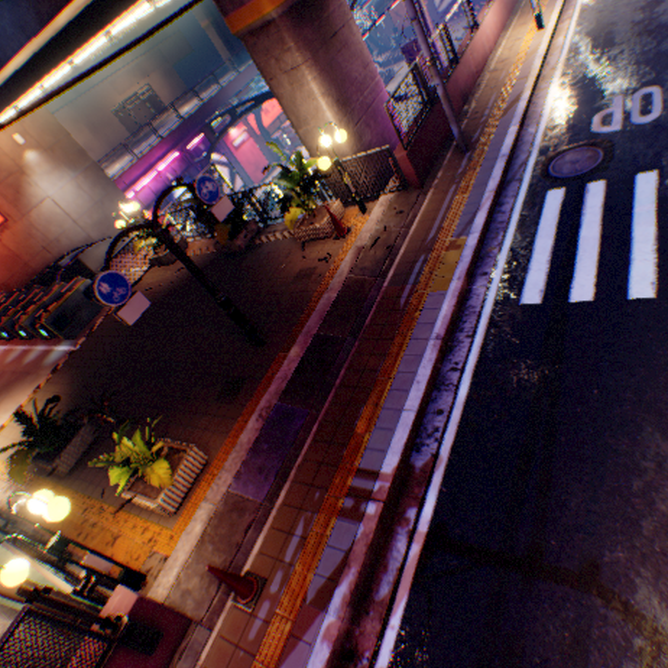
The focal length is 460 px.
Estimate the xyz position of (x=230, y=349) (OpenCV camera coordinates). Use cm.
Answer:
(-222, 30, 1032)

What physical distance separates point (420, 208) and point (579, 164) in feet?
11.3

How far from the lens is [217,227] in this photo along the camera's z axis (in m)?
13.1

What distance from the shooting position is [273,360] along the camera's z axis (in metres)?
9.19

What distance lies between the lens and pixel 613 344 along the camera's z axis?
6.07m

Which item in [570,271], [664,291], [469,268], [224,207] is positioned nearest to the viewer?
[664,291]

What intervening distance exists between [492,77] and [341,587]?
1458 centimetres

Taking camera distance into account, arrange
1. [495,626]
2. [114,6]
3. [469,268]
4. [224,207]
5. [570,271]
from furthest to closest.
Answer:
[114,6] → [224,207] → [469,268] → [570,271] → [495,626]

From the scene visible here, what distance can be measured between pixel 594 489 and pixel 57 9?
15020 millimetres

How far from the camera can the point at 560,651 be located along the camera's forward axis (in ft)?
14.3

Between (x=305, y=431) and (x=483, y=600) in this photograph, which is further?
(x=305, y=431)

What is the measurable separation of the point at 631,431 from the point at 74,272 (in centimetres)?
1962

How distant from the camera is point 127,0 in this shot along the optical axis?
12.0 meters

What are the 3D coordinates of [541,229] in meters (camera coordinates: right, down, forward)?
(3.91, -1.98, 8.34)

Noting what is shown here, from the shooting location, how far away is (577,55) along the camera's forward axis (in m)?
12.4

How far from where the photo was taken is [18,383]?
15.5 m

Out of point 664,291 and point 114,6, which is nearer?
point 664,291

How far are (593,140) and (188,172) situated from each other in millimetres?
29030

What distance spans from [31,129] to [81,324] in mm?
12073

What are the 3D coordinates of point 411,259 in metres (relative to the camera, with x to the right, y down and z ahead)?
(1.63, -1.57, 9.44)

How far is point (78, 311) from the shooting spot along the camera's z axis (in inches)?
619

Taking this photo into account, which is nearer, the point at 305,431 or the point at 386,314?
the point at 305,431

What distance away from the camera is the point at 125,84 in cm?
5070
